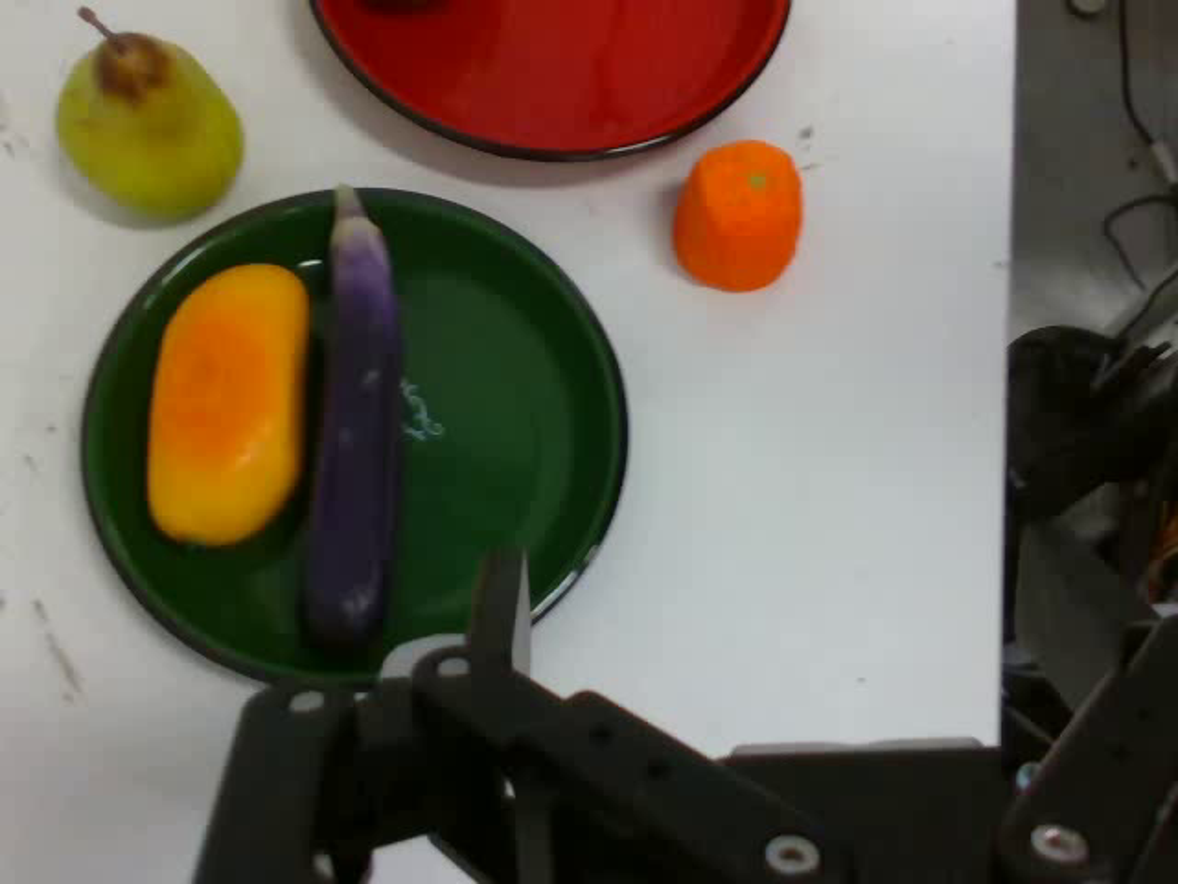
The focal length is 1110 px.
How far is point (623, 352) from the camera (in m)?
0.513
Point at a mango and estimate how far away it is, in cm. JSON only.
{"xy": [227, 407], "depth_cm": 43.9}
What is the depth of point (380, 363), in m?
0.456
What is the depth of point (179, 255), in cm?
47.9
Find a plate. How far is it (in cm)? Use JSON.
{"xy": [507, 424], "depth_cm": 49.2}
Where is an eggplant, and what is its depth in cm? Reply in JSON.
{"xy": [359, 424], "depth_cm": 44.6}
